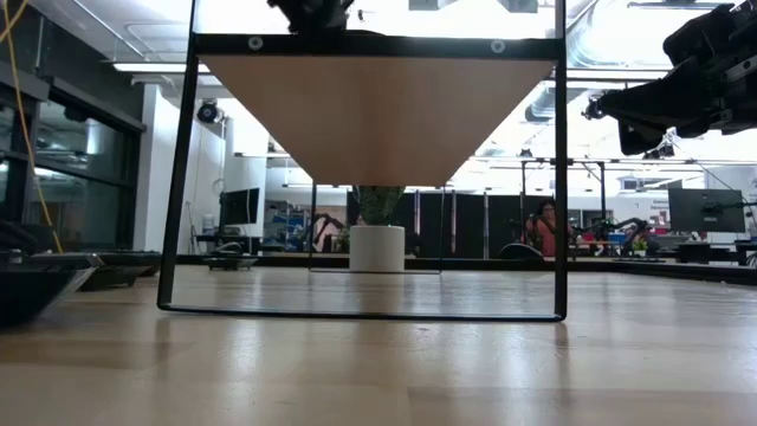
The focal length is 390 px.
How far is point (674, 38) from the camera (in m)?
0.395
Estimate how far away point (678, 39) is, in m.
0.392
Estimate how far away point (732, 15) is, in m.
0.344
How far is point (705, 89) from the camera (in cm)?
34.3
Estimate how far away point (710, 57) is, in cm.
36.8
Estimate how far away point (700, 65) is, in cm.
38.0
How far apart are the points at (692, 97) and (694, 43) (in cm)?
7.5
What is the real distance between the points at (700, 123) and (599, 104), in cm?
9.7
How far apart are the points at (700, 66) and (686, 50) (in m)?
0.022
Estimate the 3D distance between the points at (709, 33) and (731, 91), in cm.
6.0
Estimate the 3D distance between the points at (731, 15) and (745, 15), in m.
0.013
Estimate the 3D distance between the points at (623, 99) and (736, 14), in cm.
11.1
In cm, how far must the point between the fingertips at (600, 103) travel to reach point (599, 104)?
0.2
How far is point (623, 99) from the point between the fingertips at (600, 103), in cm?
2.0
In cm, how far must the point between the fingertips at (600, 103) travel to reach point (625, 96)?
2.1
